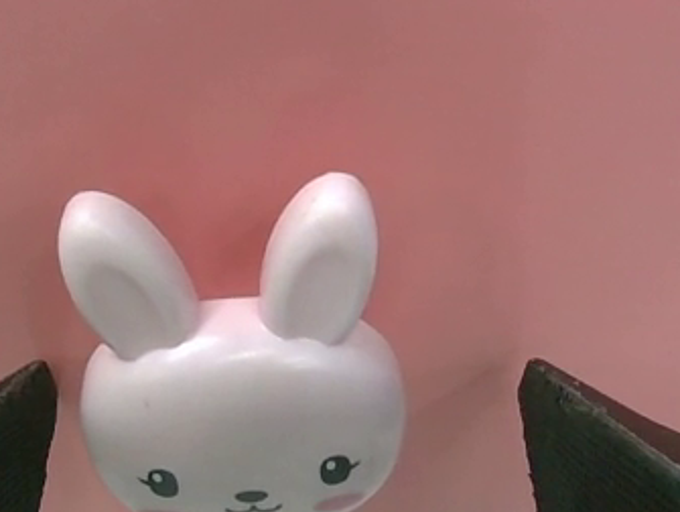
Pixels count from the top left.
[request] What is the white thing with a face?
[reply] A bunny head figure
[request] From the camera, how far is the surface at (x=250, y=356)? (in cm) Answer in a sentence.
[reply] It's roughly 12 centimeters from the lens.
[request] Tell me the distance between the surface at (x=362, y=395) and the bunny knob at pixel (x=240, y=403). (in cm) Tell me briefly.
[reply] Looks like 2 centimeters.
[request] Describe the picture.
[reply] A glossy white bunny head with upright ears and a small painted face sits against a pink surface, between two dark gripper fingers at the edges.
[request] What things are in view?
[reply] A white bunny head, two dark gripper fingers and a pink surface.
